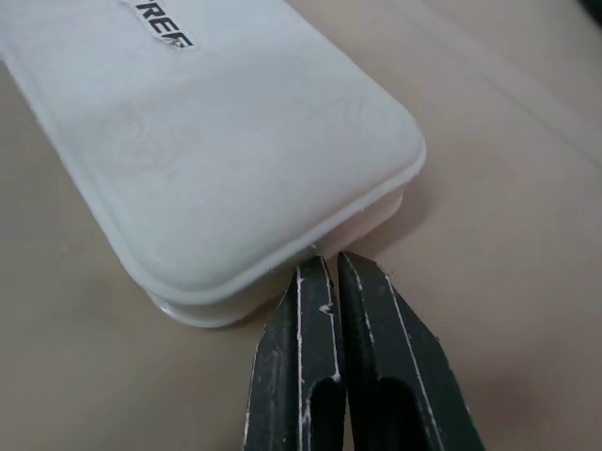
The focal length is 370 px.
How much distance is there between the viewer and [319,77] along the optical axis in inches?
4.38

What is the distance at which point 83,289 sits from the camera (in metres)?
0.100

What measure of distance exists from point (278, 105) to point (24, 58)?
0.077 metres

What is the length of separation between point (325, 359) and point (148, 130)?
7.2cm

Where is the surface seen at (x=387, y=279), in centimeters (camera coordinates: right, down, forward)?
(1.9, 1.1, 7.7)

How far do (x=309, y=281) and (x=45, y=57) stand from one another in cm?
10.3

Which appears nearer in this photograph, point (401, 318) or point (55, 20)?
point (401, 318)

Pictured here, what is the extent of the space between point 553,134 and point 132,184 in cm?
15.9

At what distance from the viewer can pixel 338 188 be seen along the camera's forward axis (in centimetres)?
9.1

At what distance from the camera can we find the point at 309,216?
0.086 m

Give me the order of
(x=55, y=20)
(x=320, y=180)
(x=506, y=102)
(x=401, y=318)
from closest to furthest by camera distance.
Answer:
(x=401, y=318)
(x=320, y=180)
(x=55, y=20)
(x=506, y=102)

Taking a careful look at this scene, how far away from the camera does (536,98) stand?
0.161 m

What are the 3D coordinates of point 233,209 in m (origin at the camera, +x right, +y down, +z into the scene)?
(-0.014, -0.004, 0.085)

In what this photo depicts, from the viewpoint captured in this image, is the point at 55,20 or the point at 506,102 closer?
the point at 55,20

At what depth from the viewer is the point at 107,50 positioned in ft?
0.361

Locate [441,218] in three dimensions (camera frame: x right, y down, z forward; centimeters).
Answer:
(4.7, -0.3, 12.0)

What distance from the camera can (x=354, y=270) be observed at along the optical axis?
0.079m

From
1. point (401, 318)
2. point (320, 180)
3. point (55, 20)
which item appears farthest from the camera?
point (55, 20)

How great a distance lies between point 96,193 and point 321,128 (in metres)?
0.058

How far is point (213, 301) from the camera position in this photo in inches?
3.11

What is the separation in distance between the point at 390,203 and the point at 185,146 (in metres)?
0.058

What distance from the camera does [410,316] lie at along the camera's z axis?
69 millimetres

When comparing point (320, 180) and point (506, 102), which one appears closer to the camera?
point (320, 180)
